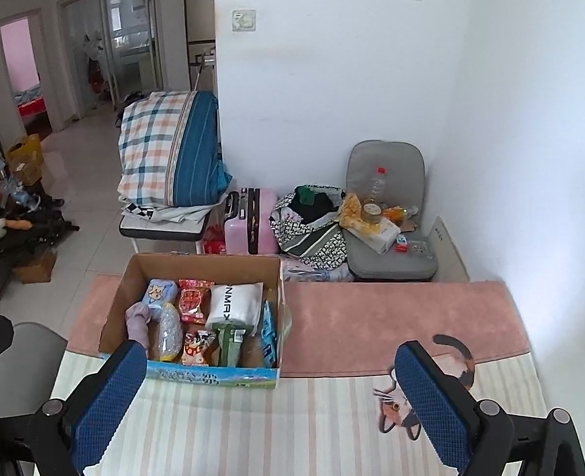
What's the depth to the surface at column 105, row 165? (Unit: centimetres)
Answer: 252.5 centimetres
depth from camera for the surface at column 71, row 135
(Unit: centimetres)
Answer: 316.3 centimetres
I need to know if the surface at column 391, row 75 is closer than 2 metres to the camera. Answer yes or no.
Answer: yes
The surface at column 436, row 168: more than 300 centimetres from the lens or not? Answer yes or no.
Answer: no
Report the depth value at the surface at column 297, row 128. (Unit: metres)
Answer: 1.243 metres
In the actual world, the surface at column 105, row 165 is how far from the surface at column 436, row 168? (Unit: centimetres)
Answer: 283.9 centimetres
